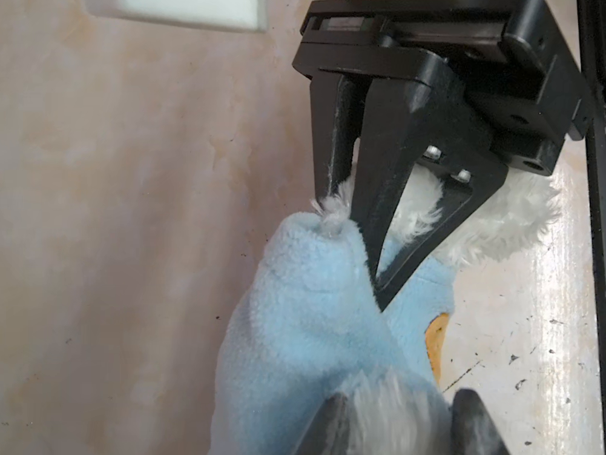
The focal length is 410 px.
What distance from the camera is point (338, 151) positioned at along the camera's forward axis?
0.453 feet

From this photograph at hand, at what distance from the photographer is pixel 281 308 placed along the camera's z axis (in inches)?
4.37

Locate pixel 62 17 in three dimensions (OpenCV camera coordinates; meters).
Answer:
(-0.204, -0.175, 0.401)

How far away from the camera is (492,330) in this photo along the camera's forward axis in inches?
10.08

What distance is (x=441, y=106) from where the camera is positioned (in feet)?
0.37

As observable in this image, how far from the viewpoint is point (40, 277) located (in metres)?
0.34

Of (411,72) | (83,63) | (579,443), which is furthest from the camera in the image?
(83,63)

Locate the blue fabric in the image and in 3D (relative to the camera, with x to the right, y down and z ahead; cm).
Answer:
(307, 320), at (0.2, 2.2, 11.1)

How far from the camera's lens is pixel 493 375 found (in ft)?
0.82

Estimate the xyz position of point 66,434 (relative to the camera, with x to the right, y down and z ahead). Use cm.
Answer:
(-14.0, 11.8, 30.8)

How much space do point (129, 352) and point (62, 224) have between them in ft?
0.35

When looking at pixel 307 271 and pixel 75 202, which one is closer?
pixel 307 271

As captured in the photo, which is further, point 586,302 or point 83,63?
point 83,63

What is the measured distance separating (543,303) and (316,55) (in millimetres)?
218

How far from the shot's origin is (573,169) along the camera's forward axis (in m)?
0.27

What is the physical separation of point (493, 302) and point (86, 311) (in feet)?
0.91

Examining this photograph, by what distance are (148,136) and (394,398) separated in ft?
1.02

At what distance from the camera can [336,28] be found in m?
0.14
